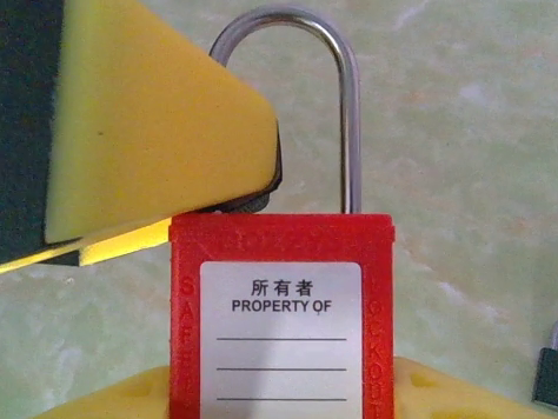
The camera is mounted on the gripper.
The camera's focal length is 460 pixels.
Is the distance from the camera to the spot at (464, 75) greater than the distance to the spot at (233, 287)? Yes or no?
yes
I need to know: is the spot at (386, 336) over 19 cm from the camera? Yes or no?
no
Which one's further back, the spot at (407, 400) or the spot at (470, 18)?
the spot at (470, 18)
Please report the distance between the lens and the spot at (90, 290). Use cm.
about 33.9 cm
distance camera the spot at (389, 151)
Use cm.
about 32.8 cm
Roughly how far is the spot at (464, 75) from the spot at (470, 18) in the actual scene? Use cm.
about 6.1 cm
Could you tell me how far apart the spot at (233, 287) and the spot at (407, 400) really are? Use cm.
about 3.3 cm
